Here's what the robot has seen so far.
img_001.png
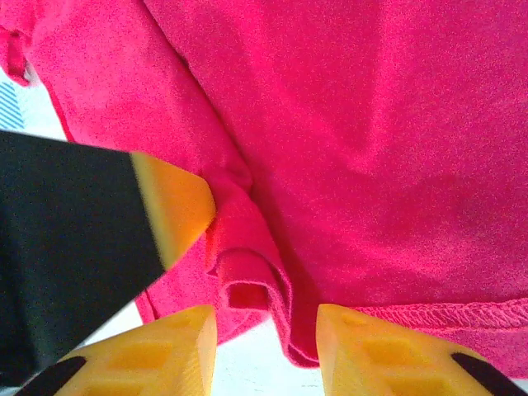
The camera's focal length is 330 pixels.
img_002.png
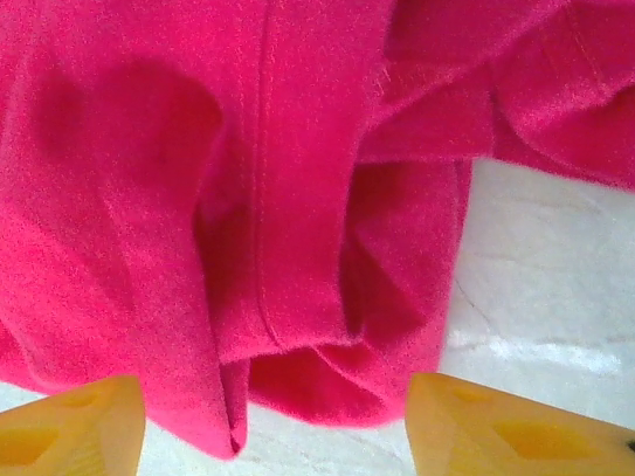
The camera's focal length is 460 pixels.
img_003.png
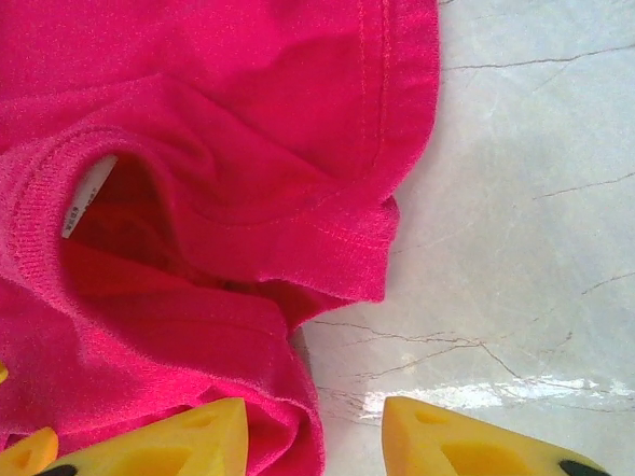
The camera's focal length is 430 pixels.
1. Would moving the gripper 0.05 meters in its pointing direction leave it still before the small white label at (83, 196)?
No
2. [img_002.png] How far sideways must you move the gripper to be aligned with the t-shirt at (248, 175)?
0.006 meters to the left
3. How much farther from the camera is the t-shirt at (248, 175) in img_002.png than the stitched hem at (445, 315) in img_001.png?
0.023 meters
